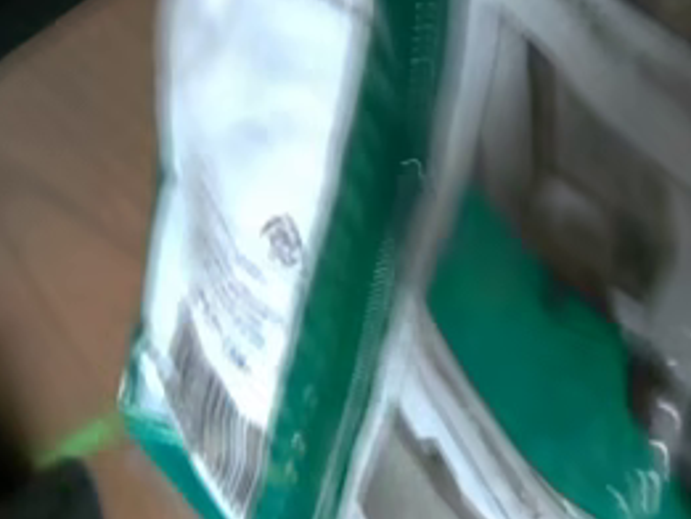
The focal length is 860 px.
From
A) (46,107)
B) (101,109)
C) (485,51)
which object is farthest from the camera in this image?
(46,107)

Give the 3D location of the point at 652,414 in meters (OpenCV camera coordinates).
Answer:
(0.037, 0.019, 0.102)

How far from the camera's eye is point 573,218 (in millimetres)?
101

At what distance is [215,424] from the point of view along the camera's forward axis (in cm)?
17.8

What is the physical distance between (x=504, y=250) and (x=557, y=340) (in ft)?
0.04

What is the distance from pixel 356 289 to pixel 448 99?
1.54 inches

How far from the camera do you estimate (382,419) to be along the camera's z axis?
14.4 cm

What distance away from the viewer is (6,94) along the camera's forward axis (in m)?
0.23

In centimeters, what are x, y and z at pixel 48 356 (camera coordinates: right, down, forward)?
(-9.6, 3.1, 29.4)

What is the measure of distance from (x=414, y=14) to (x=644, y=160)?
35 mm

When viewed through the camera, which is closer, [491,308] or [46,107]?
[491,308]

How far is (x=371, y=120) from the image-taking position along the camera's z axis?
0.12 metres

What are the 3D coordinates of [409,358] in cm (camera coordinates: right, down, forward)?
(1.0, 1.5, 13.3)

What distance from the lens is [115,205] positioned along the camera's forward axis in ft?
0.68

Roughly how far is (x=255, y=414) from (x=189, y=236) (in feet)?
0.12

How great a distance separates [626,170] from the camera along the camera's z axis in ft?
0.30

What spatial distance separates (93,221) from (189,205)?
0.07 metres

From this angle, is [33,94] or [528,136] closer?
[528,136]

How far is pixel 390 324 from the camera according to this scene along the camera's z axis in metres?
0.13

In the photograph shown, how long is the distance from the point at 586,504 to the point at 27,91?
172 millimetres

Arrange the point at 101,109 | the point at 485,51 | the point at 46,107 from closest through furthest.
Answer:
the point at 485,51 < the point at 101,109 < the point at 46,107

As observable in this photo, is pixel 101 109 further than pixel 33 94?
No

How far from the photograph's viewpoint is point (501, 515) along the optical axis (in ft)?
0.43
